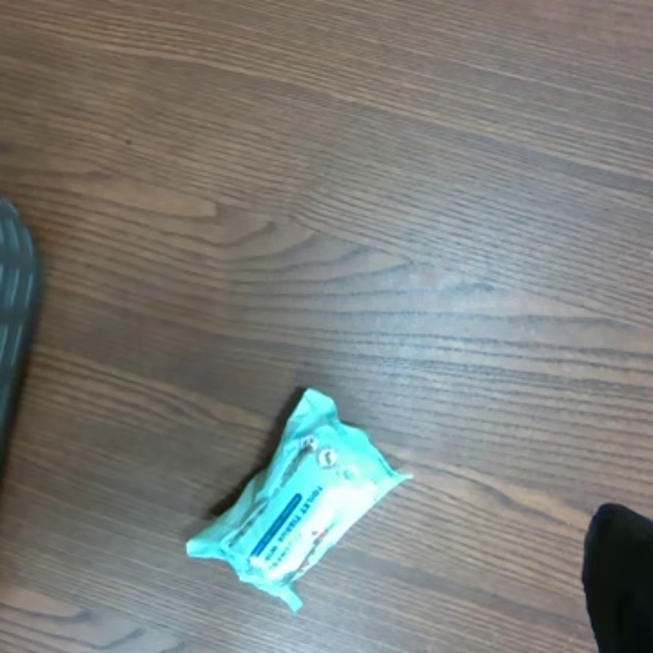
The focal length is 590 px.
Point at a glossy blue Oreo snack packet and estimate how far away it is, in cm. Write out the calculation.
Pixel: (327, 477)
Edge pixels: (243, 581), (360, 430)
Size in the image = sqrt((360 - 243)^2 + (581 - 430)^2) = 191 px
Actual size ≈ 11.4 cm
Distance from the camera = focal length * actual size / size in the image = 590 * 11.4 / 191 = 35.2 cm
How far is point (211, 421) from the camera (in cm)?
39.0
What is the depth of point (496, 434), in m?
0.382
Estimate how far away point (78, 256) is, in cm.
39.4
